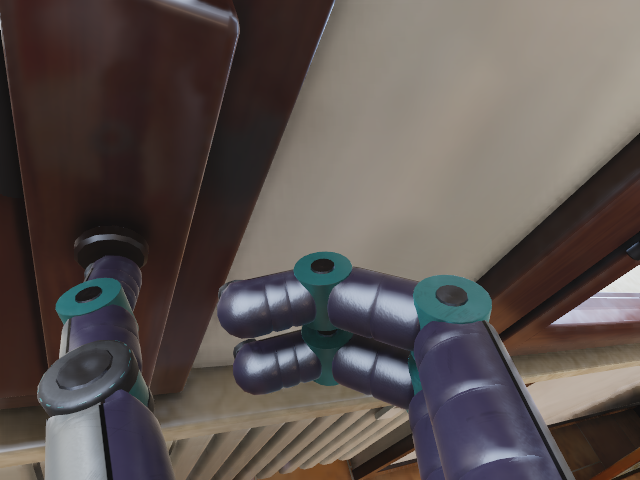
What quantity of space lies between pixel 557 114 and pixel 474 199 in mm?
67

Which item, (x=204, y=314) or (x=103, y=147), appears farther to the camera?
(x=204, y=314)

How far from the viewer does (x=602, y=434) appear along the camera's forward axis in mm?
1766

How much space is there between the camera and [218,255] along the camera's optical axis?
0.197 m

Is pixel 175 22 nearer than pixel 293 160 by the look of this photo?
Yes

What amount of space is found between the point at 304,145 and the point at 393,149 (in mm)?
50

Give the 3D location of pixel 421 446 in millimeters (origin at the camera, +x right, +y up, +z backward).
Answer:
(20, -40, -73)

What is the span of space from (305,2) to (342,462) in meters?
1.343

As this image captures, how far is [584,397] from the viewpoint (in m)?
1.209

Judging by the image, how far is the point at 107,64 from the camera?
0.091 m

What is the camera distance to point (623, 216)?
0.285 metres

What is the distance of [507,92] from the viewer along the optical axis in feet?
0.638

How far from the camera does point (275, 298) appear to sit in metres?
0.082

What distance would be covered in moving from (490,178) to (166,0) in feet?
0.705

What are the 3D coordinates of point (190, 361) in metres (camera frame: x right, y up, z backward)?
(-0.094, -0.089, -0.276)

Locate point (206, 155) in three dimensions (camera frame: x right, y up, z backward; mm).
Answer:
(-36, 26, -119)

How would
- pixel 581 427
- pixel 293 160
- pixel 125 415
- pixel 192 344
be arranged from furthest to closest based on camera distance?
pixel 581 427 → pixel 192 344 → pixel 293 160 → pixel 125 415

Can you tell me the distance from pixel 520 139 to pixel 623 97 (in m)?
0.062

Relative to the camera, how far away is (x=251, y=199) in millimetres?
174

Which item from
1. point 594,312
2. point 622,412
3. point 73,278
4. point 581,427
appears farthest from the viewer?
point 622,412

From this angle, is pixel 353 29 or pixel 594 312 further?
pixel 594 312

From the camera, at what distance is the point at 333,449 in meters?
0.914

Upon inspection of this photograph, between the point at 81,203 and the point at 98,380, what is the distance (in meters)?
0.068
